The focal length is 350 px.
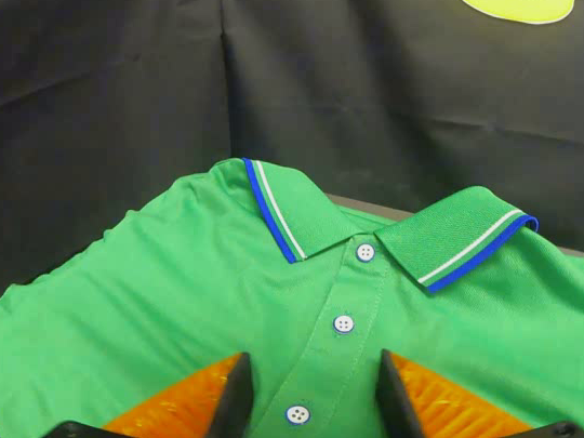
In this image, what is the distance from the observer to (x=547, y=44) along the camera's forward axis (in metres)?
0.496

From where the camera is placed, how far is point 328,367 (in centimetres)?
14.0

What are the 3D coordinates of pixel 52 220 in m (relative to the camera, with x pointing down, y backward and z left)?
(0.000, -0.557, 0.453)

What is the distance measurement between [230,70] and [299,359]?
730 mm

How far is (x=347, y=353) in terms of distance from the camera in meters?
0.145

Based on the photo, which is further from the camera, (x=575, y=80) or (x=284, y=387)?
(x=575, y=80)

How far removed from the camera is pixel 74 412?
0.114 meters

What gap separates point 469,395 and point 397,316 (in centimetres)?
6.8

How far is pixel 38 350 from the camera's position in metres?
0.142

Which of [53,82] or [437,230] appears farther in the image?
[53,82]

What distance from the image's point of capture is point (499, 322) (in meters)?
0.149

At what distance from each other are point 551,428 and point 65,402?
0.617ft

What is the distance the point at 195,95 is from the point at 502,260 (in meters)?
0.687

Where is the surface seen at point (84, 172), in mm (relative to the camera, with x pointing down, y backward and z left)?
(-99, -574, 387)

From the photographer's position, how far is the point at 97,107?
0.541m

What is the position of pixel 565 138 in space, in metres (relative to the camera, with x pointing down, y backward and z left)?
(-0.199, -0.565, -0.568)

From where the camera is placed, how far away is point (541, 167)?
0.619 m

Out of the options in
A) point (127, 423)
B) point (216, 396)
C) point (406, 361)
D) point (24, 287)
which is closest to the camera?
point (127, 423)

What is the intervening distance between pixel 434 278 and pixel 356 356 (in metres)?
0.061

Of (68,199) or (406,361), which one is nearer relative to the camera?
(406,361)

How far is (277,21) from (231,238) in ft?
2.147

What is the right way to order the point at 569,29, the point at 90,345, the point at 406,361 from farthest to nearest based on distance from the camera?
the point at 569,29
the point at 90,345
the point at 406,361

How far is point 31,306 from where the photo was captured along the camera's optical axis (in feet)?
0.556
